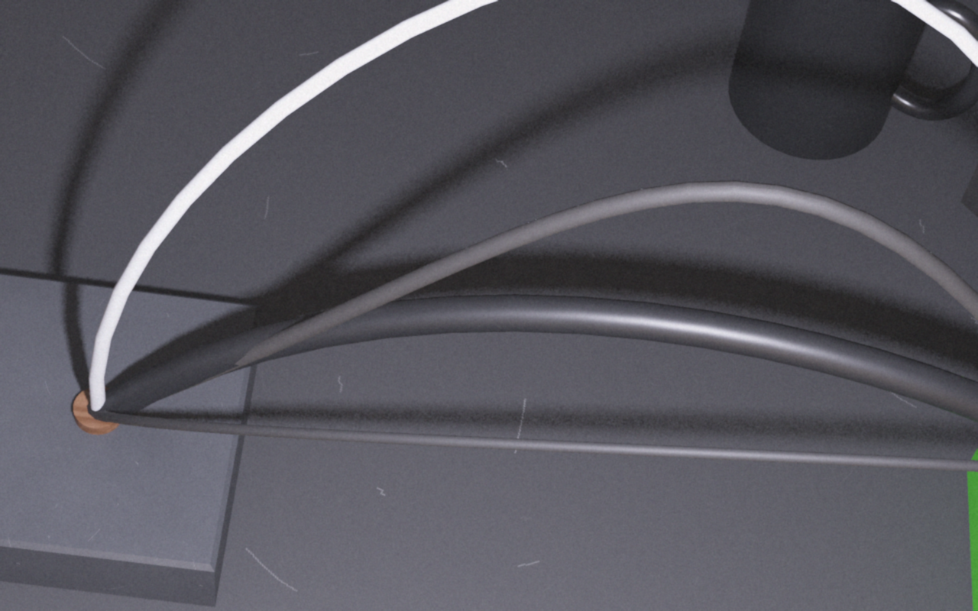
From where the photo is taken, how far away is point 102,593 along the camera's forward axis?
2.822ft

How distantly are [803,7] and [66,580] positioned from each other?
38.9cm

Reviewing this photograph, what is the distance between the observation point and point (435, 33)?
1039 mm

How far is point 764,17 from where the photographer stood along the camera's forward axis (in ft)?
3.192

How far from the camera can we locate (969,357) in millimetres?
965

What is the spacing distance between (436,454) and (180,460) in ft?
0.364

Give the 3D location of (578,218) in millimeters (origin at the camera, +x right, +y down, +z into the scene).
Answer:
(28, -28, 704)

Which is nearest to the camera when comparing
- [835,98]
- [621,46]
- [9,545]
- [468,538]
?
[9,545]

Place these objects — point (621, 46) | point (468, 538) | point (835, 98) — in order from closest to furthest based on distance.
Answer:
point (468, 538)
point (835, 98)
point (621, 46)

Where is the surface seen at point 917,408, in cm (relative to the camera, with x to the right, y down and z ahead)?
(18.3, 4.4, 94.7)

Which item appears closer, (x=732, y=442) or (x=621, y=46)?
(x=732, y=442)

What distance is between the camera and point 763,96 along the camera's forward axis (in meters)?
1.000

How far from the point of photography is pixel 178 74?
1011 millimetres

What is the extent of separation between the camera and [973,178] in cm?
99.7

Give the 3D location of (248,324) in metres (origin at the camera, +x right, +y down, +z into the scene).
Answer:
(-0.098, 0.008, 0.898)

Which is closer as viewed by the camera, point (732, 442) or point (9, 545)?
point (9, 545)

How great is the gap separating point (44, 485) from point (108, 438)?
0.031m

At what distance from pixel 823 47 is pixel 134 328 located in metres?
0.318

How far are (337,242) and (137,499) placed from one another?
0.558 ft

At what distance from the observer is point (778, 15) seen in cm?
96.2

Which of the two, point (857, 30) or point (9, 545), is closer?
point (9, 545)

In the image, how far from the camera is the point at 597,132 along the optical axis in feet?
3.331

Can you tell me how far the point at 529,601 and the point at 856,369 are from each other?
188 mm
